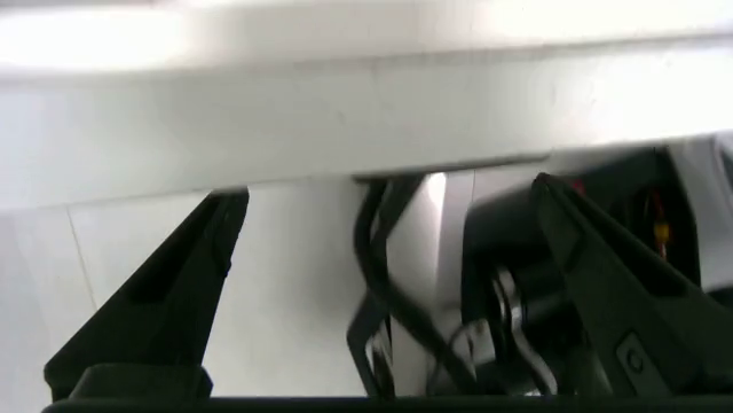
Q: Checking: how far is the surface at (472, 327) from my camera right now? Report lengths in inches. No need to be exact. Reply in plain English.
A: About 17 inches from the camera.
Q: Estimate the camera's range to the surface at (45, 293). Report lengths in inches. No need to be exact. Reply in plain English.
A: The camera is 22 inches from the surface at (45, 293).
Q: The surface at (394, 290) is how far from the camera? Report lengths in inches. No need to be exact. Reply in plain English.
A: About 16 inches.
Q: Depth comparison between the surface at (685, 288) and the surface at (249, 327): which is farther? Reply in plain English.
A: The surface at (249, 327) is the more distant one.
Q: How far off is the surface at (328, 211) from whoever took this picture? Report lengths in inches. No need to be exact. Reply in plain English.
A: 22 inches or so.
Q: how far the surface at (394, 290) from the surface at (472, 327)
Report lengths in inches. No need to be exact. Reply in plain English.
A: ~4 inches
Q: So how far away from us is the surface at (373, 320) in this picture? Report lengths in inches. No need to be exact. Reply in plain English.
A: Roughly 17 inches.
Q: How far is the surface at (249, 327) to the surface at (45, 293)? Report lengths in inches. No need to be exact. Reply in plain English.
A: Just about 12 inches.
